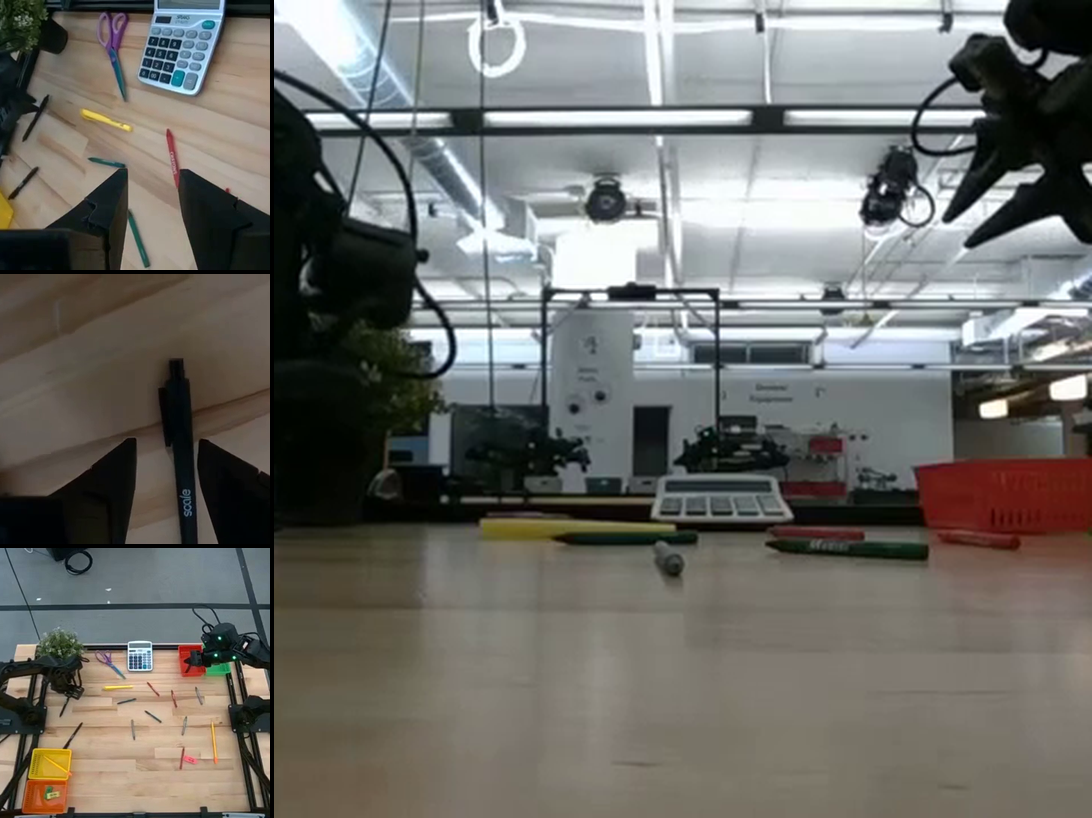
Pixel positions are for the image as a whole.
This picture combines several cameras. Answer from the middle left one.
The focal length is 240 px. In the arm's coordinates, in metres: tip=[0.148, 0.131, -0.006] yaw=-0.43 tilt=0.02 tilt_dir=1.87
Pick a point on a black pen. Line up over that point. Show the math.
Black pen: pixel (180, 446)
Where the gripper would land: (170, 446)
Gap right in the image ≈ 0.005 m
Gap up in the image ≈ 0.000 m
Image right, in the arm's axes = (cos(yaw), sin(yaw)) = (cos(-0.43), sin(-0.43)) = (0.909, -0.417)
Image up, in the arm's axes = (-sin(yaw), cos(yaw)) = (0.417, 0.909)
Move = gap right × image right + gap up × image up = 0.005 × (0.909, -0.417) + 0.000 × (0.417, 0.909) = (0.005, -0.002) m
New position = tip + move = (0.148, 0.131) + (0.005, -0.002) = (0.153, 0.129) m
Length of the move = √(0.005² + (-0.002)²) = 0.005 m
Lined up before moving (within 0.02 m)? 0.005 < 0.02, so yes
